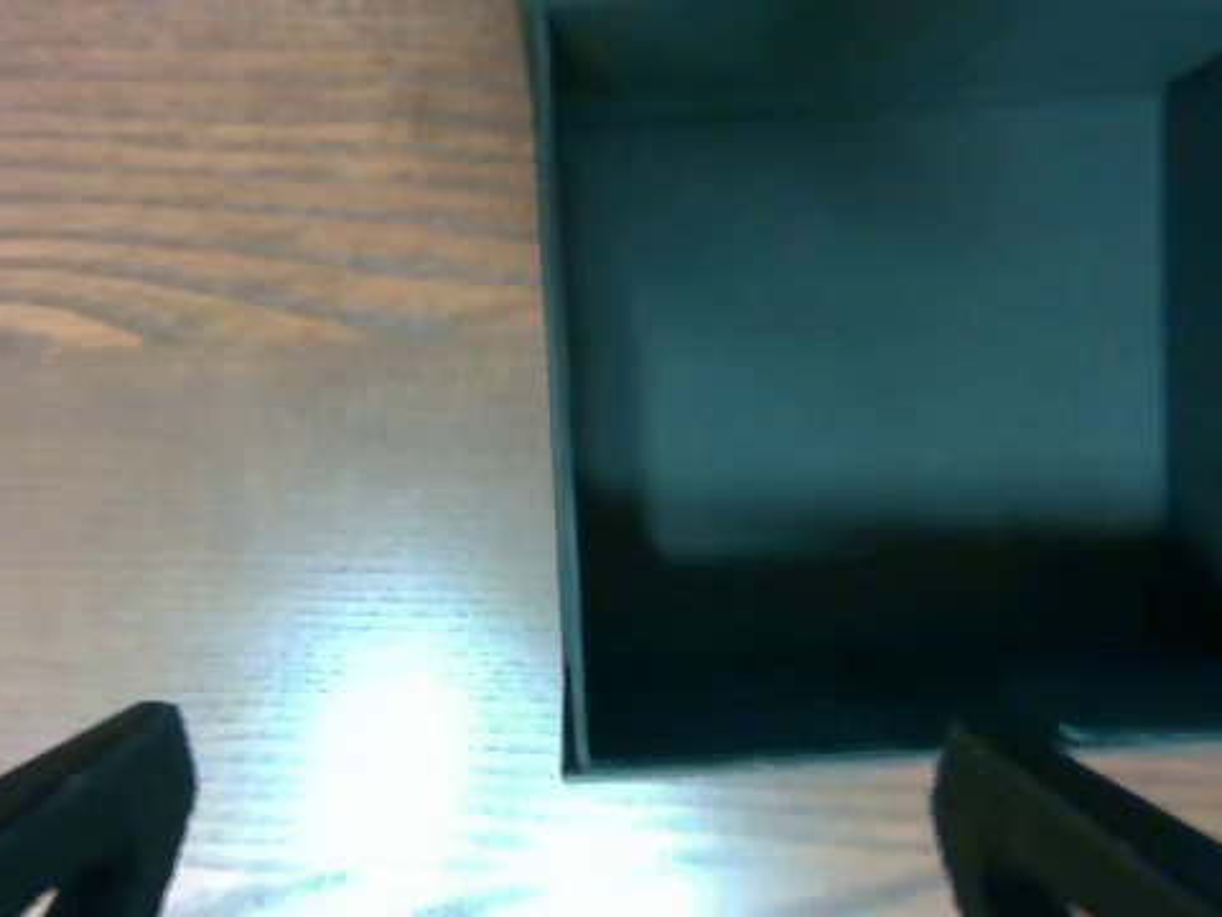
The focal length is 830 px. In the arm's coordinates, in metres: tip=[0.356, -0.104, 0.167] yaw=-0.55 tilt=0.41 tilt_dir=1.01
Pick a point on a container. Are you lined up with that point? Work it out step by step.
Container: pixel (953, 230)
Spot straight below the gripper: (552, 539)
Offset right in the image ≈ 0.126 m
Offset up in the image ≈ 0.100 m
Image right, in the arm's axes = (cos(yaw), sin(yaw)) = (cos(-0.55), sin(-0.55)) = (0.853, -0.523)
Image up, in the arm's axes = (-sin(yaw), cos(yaw)) = (0.523, 0.853)
Move = offset right × image right + offset up × image up = 0.126 × (0.853, -0.523) + 0.100 × (0.523, 0.853) = (0.160, 0.019) m
Goal = tip + move = (0.356, -0.104) + (0.160, 0.019) = (0.516, -0.085) m
Length of the move = √(0.160² + 0.019²) = 0.161 m
Lined up (within 0.02 m)? 0.161 ≥ 0.02, so no
